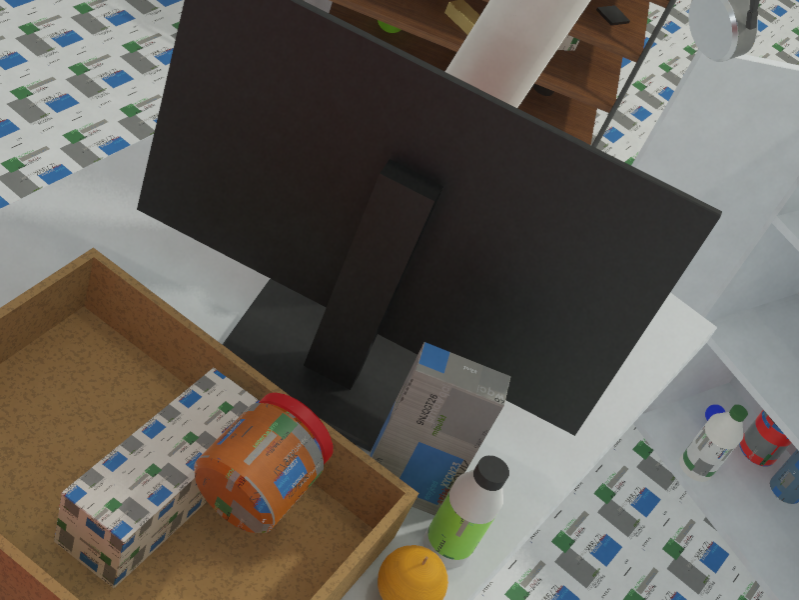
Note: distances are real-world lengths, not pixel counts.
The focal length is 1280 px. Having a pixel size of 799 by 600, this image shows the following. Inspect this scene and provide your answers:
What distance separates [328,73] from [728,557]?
4.961ft

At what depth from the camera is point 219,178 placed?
49.04 inches

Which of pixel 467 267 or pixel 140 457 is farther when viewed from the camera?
pixel 467 267

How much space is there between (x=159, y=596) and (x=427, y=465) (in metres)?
0.28

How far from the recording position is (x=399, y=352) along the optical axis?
1.38 metres

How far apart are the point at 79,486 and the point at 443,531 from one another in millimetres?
337

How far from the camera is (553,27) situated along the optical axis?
48.58 inches

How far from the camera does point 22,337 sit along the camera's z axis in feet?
4.01

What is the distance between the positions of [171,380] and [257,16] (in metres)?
0.37

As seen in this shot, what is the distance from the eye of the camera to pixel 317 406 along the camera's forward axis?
4.237 ft

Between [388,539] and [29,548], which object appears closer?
[29,548]

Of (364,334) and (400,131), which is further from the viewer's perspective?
(364,334)

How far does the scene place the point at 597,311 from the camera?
118.0cm

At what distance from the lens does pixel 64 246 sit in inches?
53.02

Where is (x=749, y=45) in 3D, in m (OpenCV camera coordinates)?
(0.389, -0.283, 1.425)

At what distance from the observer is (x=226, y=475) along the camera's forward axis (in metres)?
1.06

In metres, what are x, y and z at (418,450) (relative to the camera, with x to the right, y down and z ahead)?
(0.018, 0.141, 1.198)
